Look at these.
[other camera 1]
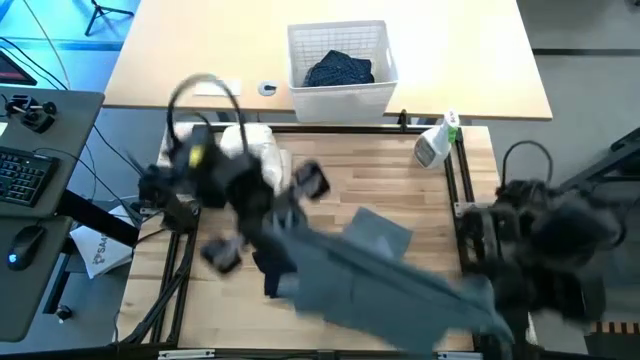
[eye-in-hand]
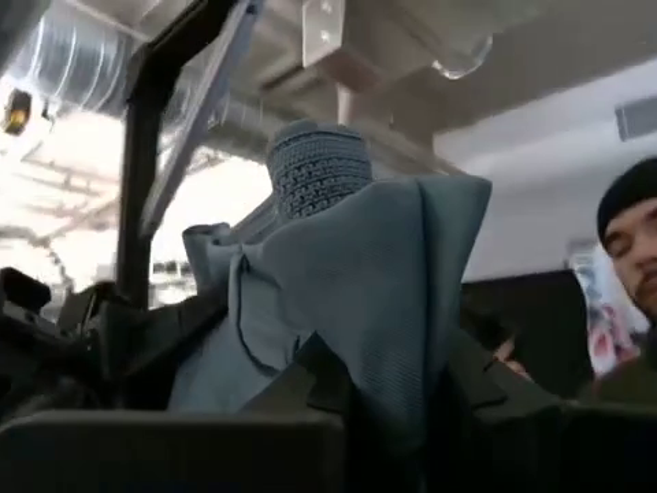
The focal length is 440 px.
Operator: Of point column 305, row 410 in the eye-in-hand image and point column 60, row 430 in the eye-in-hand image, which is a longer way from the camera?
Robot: Point column 305, row 410 in the eye-in-hand image
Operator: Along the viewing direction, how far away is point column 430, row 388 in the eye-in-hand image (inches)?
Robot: 2.9 inches
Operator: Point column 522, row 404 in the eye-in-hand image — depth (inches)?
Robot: 2.3 inches
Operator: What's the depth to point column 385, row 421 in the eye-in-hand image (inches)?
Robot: 2.8 inches
